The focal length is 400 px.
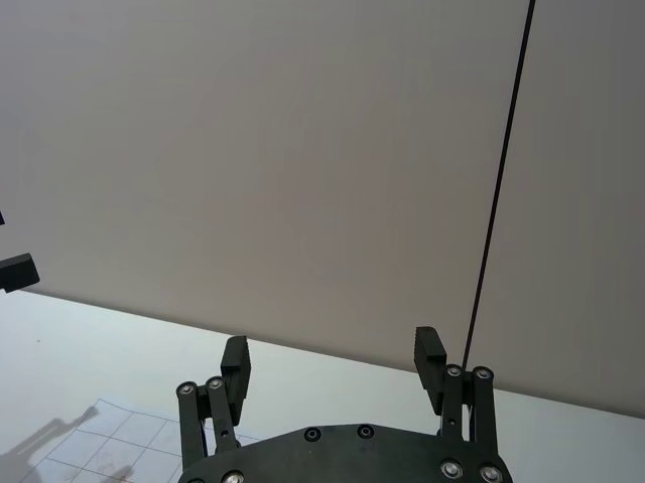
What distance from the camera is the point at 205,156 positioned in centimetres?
48.2

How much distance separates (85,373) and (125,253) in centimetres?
17.4

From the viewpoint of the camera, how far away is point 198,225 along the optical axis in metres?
0.511

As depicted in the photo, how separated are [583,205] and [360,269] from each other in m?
0.242

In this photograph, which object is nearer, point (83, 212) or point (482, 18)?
point (482, 18)

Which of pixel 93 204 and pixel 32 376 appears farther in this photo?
pixel 93 204

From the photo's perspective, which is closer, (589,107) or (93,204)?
(589,107)

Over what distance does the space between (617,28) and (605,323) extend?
0.955 feet

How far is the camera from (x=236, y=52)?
0.440m

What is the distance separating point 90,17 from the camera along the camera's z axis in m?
0.467

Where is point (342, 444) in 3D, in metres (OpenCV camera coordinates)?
(0.004, 0.052, 0.100)

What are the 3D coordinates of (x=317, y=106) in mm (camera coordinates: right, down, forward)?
(-7, -149, 434)

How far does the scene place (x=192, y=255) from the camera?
0.525 metres

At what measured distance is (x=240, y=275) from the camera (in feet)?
1.689

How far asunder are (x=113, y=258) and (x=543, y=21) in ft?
1.924

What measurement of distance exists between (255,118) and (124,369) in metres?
0.325

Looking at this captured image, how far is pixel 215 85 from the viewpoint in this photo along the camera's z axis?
0.456 m

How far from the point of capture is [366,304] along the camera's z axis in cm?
48.3

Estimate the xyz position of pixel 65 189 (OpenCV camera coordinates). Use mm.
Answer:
(-363, -73, 549)

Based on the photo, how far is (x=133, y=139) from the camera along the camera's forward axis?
500 mm

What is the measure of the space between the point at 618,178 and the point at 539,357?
0.687 feet
